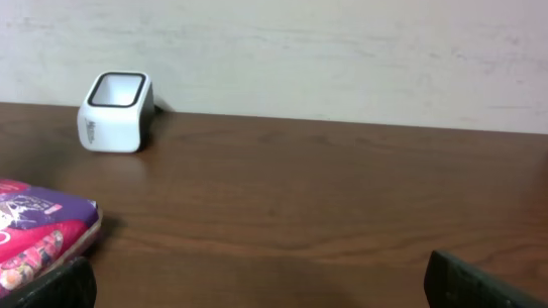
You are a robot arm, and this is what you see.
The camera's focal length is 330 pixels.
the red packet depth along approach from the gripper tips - 144mm
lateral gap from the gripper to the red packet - 195mm left
